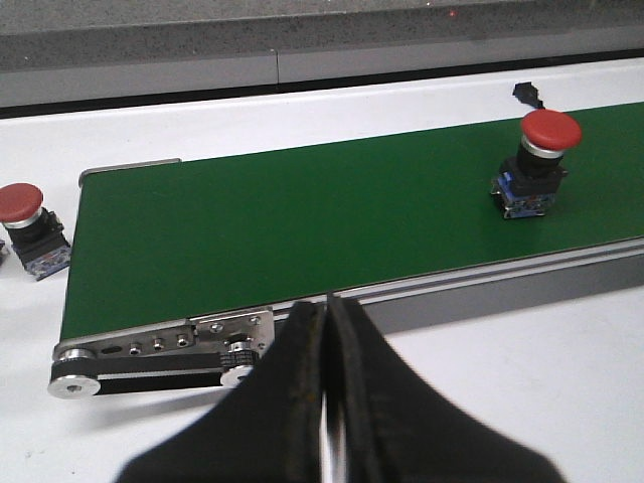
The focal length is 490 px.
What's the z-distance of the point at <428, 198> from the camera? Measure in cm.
38
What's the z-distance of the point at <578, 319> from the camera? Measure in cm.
39
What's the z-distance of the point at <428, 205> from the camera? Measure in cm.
38
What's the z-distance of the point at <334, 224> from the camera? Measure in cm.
36
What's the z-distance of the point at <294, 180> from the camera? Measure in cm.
39
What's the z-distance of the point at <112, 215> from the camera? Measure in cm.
36
